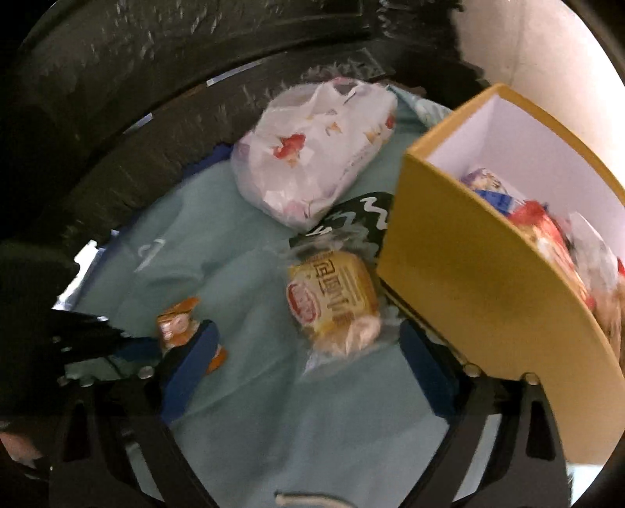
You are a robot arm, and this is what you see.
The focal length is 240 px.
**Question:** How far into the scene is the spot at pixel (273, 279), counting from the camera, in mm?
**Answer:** Approximately 187 millimeters.

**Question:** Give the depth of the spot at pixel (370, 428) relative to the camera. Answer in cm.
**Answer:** Somewhere near 12.6 centimeters.

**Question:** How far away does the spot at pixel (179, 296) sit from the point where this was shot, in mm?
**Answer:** Somewhere near 188 millimeters.

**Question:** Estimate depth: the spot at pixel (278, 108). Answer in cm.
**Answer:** The spot at pixel (278, 108) sits about 16.5 centimeters away.

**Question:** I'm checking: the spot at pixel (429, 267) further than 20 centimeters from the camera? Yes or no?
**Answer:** no

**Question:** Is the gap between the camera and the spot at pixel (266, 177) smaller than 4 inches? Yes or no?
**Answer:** no

